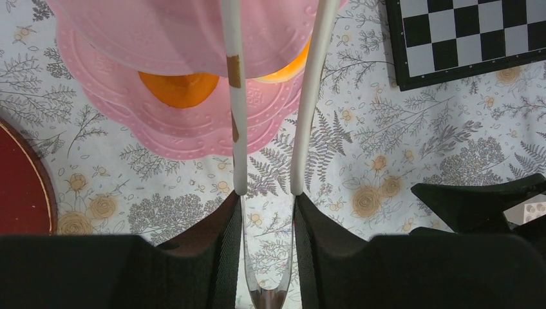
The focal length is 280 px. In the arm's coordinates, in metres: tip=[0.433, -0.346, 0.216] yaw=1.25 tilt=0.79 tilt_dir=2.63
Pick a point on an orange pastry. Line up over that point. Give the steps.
Orange pastry: at (183, 90)
Where the gripper would land: (241, 157)
Error right in the image ≈ -0.054 m
Error up in the image ≈ 0.063 m
Image right, in the arm's axes = (cos(yaw), sin(yaw)) = (cos(1.25), sin(1.25)) = (0.315, 0.949)
Image up, in the arm's axes = (-sin(yaw), cos(yaw)) = (-0.949, 0.315)
Move = error right · image right + error up · image up = -0.054 · (0.315, 0.949) + 0.063 · (-0.949, 0.315) = (-0.077, -0.031) m
New position = tip + move = (0.433, -0.346) + (-0.077, -0.031) = (0.356, -0.377) m
Length of the move = √((-0.077)² + (-0.031)²) = 0.083 m
Lined up before the move (within 0.02 m)? 0.083 ≥ 0.02, so no
